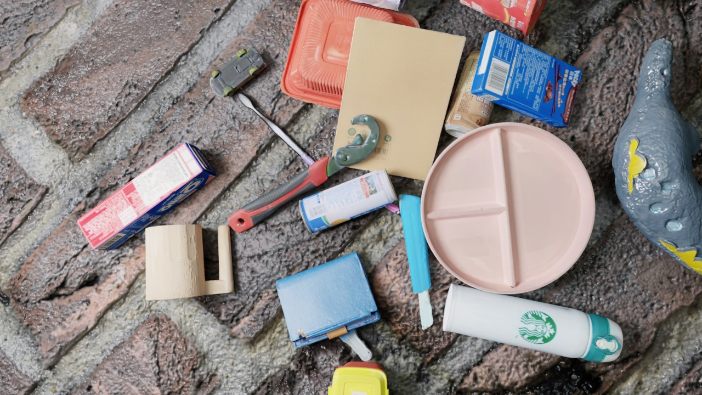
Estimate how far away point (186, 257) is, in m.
0.701
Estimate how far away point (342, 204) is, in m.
0.700
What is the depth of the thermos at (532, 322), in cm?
67.8
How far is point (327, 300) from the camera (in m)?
0.709
